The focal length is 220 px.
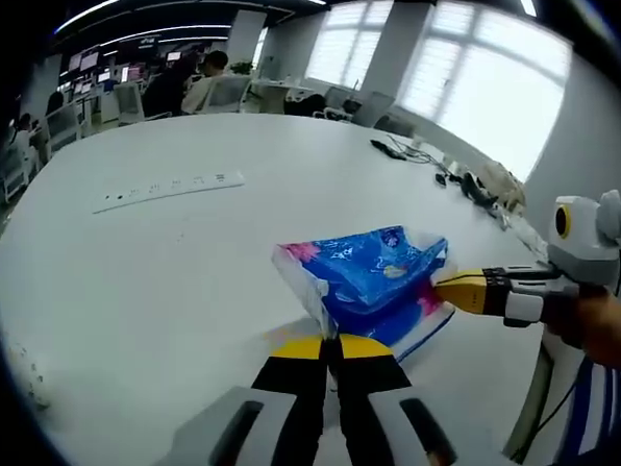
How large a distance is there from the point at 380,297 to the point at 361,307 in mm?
15

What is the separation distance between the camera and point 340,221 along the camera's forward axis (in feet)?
1.156

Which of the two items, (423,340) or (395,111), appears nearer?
(423,340)

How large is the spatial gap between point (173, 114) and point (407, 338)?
7.093 feet

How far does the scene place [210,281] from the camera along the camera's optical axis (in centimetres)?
21.7

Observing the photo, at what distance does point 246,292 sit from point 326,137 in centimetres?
66.0

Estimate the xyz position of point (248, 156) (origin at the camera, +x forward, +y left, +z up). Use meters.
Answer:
(0.466, 0.142, 0.172)

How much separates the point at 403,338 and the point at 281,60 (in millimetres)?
5773

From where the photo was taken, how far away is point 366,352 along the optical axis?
3.37 inches

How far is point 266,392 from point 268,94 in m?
3.326

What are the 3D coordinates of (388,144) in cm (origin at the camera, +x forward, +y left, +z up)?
(90.0, -34.6, 40.5)

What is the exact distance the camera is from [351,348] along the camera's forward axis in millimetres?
91

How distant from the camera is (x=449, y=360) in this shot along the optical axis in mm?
193

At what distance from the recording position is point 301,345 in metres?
0.096

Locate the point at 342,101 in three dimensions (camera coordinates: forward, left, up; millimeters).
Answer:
(2327, -362, 1604)

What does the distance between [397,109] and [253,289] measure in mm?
2626

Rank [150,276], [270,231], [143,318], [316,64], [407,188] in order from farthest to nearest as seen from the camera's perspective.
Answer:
[316,64]
[407,188]
[270,231]
[150,276]
[143,318]

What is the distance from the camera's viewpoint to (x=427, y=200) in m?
0.528

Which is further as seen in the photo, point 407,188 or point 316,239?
point 407,188

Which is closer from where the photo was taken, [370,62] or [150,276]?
[150,276]

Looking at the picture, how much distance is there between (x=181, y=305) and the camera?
0.185 metres

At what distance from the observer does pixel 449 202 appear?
22.58 inches

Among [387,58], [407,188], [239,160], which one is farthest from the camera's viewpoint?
[387,58]
